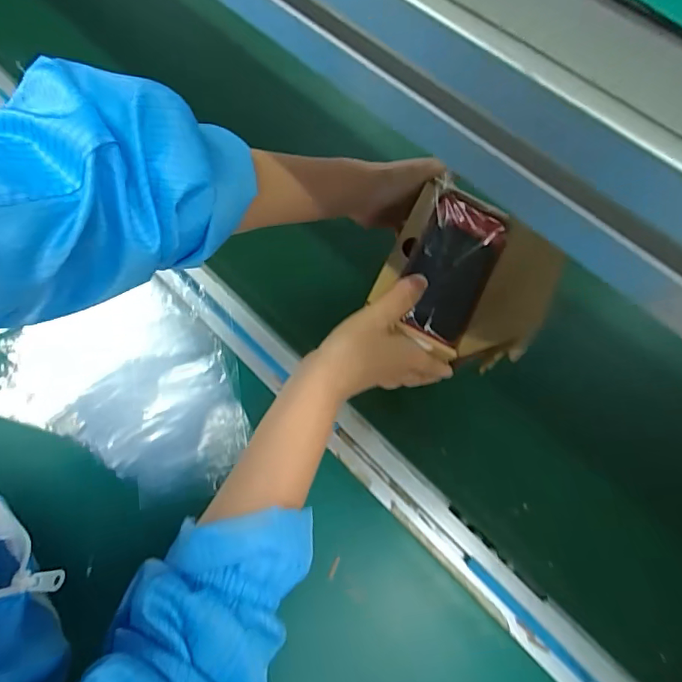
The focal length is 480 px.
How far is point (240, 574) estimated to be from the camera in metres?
0.276

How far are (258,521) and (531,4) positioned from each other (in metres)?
0.262

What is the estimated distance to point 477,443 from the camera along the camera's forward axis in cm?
48.4

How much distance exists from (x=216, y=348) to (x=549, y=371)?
0.352 meters

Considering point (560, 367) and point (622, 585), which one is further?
point (560, 367)

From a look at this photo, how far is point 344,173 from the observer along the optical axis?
1.324 feet

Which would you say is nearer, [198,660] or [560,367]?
[198,660]

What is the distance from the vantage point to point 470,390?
49.8 centimetres

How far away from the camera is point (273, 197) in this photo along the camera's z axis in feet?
1.245

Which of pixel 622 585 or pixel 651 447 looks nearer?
pixel 622 585

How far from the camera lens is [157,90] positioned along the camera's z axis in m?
0.293

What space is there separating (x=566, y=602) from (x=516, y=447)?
0.457ft

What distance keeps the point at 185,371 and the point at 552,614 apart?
41.2cm

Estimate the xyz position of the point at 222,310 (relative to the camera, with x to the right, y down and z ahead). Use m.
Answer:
(-0.131, -0.033, 0.531)

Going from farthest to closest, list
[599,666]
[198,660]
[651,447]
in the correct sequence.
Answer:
1. [651,447]
2. [599,666]
3. [198,660]

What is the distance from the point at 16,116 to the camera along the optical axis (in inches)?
10.27

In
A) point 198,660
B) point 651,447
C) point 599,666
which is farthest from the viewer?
point 651,447

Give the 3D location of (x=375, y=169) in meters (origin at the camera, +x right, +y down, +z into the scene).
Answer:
(0.029, -0.145, 0.408)

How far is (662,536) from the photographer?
44.0cm

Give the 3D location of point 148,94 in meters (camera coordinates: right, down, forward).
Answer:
(-0.117, -0.149, 0.292)

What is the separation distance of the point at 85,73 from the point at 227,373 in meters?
0.285

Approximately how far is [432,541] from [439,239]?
27.4cm

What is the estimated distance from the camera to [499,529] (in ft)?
1.487
